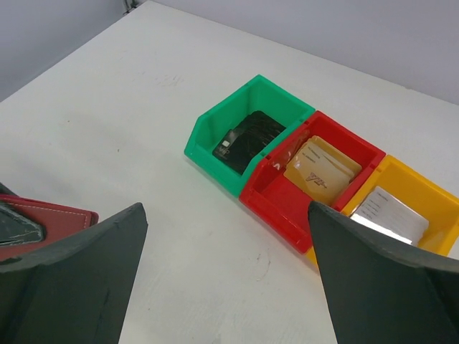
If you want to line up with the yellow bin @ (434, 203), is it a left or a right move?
Right.
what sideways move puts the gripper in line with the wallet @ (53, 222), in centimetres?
Left 14.2 cm.
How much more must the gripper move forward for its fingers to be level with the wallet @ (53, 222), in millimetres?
32 mm.
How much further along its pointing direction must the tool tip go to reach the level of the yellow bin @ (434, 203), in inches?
5.0 in.
